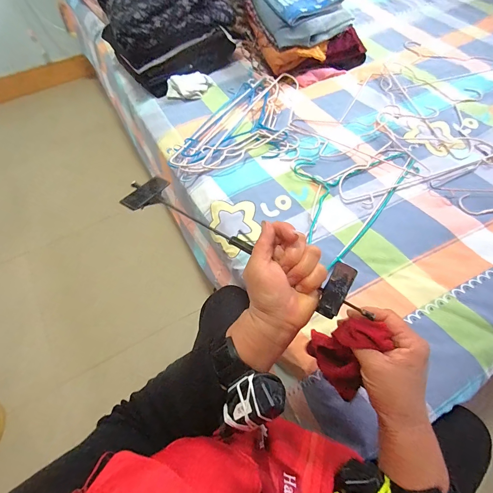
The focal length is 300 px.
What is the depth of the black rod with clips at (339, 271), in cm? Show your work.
Edges: (132, 182), (372, 315)
Physical span ≈ 30.3 cm
Span in the image = √((372 - 132)² + (315 - 182)²) = 274 px
Distance = focal length · physical span / span in the image = 300 · 30.3 / 274 = 33.2 cm
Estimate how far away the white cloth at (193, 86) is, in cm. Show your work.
Edges: (166, 91), (214, 84)
Physical span ≈ 15.3 cm
Span in the image = √((214 - 166)² + (91 - 84)²) = 49 px
Distance = focal length · physical span / span in the image = 300 · 15.3 / 49 = 93.7 cm
